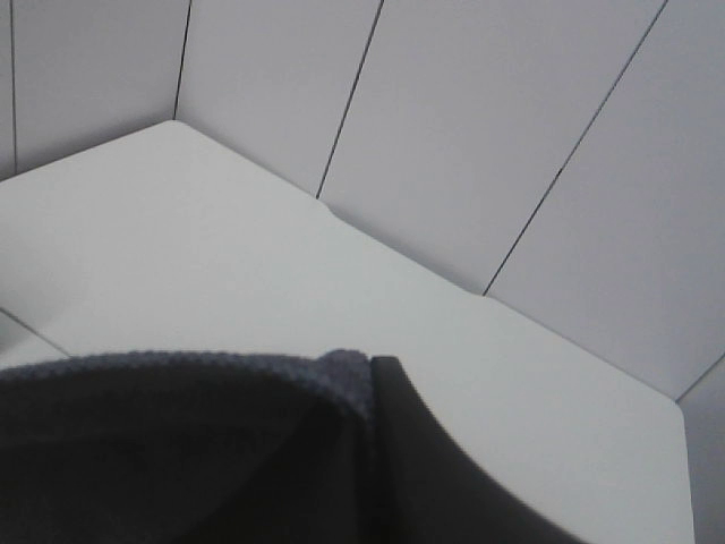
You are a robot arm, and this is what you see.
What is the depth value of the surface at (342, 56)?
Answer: 37.5 inches
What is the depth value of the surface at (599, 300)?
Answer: 38.0 inches
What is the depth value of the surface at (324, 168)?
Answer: 42.1 inches
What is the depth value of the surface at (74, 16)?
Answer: 33.1 inches
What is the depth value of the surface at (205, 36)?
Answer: 41.2 inches
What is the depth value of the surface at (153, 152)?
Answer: 41.3 inches
